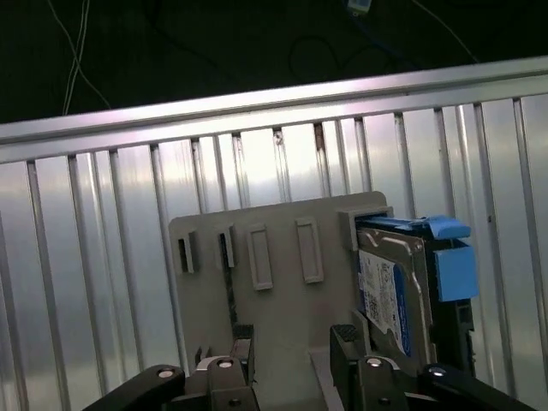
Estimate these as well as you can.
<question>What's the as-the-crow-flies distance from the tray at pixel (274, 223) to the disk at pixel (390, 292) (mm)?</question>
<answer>127 millimeters</answer>
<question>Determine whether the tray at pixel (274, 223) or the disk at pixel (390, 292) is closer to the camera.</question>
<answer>The disk</answer>
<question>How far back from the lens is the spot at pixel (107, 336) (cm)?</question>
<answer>32.7 centimeters</answer>
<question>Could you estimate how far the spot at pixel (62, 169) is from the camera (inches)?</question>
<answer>12.8 inches</answer>
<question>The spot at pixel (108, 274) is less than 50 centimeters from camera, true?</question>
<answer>Yes</answer>
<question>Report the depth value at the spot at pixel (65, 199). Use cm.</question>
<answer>32.4 centimeters</answer>
